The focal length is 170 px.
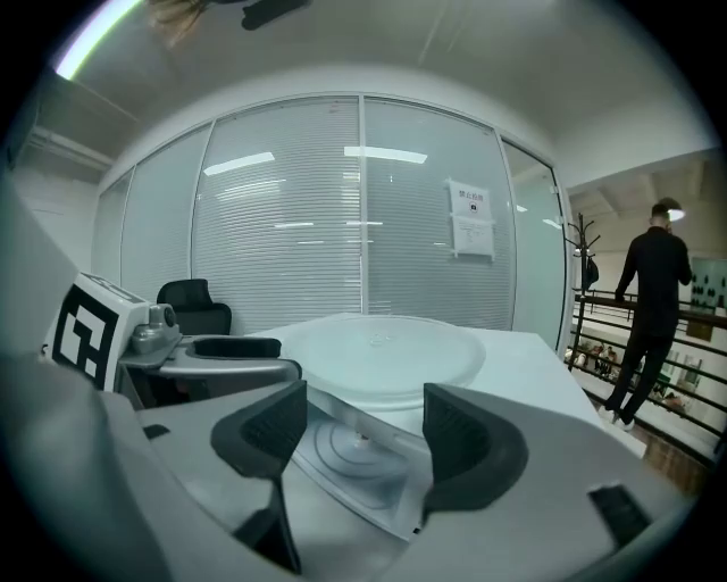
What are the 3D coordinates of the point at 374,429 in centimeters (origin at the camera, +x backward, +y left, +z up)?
(-10.6, -0.8, -9.3)

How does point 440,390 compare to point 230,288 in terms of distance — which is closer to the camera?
point 440,390

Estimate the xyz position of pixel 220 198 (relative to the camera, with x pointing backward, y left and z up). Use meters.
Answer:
(-0.754, 0.837, 0.591)

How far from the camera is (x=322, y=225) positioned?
83.0cm

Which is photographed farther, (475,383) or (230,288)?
(230,288)

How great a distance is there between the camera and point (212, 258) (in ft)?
2.587

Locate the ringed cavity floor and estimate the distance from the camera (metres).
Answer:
(358, 439), 0.285 metres

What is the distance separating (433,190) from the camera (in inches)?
33.75

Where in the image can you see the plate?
[382, 346]

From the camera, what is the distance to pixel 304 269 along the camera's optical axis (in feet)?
2.775

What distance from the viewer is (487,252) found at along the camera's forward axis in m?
0.915

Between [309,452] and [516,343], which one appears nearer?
[516,343]

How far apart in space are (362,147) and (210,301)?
46.78 inches

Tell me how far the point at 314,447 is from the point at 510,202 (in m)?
1.600

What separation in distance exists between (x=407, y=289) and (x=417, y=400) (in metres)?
0.836

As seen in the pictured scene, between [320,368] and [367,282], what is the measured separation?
29.77 inches

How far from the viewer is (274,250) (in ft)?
2.693

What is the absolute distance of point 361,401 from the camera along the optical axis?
121 mm

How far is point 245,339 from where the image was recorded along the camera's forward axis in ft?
0.557
